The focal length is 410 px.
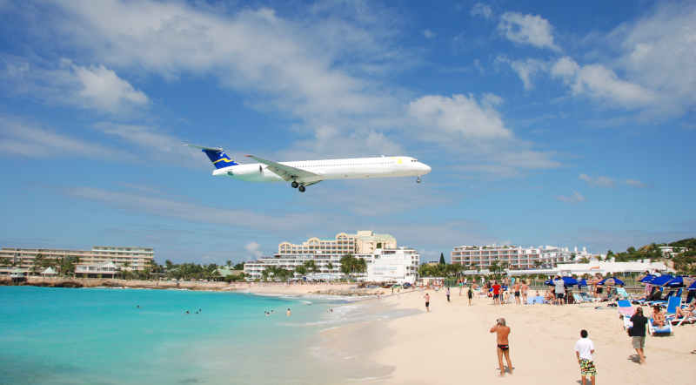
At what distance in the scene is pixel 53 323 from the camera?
3659cm

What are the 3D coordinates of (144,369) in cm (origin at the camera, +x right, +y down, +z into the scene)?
(-936, 815, 1869)

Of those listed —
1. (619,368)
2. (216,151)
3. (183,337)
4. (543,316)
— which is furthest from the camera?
(216,151)

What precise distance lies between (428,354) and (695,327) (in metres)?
8.68

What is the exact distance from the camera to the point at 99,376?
17.6 m

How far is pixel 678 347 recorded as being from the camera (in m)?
11.2

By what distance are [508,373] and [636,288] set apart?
28.0m

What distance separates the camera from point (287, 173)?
3341cm

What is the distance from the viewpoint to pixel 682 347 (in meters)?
11.2

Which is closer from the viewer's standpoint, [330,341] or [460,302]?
[330,341]

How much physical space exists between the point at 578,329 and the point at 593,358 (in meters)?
4.27

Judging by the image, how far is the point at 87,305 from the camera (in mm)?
58469

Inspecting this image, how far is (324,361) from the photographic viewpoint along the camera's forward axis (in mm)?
16969

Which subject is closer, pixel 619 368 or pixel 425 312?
pixel 619 368

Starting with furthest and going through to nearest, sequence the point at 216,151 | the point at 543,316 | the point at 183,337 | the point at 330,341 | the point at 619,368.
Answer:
the point at 216,151 > the point at 183,337 > the point at 330,341 > the point at 543,316 > the point at 619,368

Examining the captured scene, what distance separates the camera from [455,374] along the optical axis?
11.4 metres

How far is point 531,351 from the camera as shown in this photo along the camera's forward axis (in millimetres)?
12250

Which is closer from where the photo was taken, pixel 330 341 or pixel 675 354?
pixel 675 354

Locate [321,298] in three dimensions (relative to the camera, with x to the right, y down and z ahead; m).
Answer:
(-4.81, 19.15, 73.50)

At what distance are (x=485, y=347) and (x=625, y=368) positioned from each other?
172 inches

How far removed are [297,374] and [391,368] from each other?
3.67m

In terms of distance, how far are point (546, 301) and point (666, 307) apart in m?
7.93

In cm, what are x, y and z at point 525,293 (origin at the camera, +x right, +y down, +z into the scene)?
(1124, 635, 2564)
